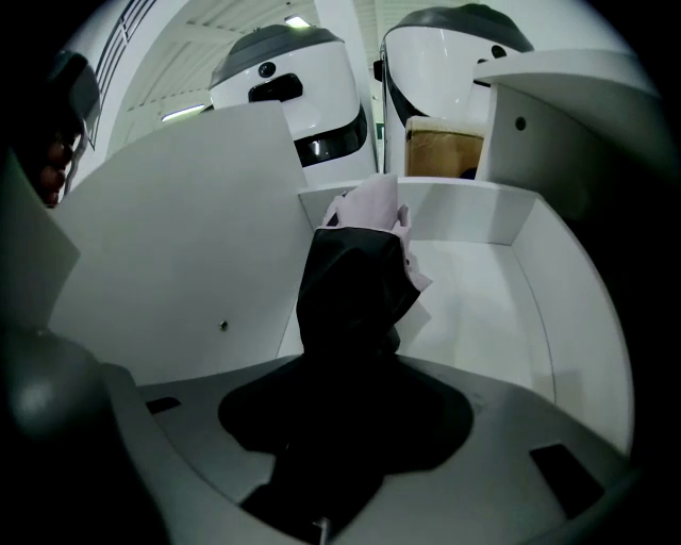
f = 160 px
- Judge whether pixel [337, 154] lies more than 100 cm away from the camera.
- no
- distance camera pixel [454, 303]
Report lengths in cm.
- about 15.7 cm
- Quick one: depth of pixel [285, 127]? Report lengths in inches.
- about 5.7 in
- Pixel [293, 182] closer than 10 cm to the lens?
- no
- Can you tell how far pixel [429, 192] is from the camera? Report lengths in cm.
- about 15.5 cm
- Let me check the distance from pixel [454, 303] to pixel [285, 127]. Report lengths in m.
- about 0.284 m
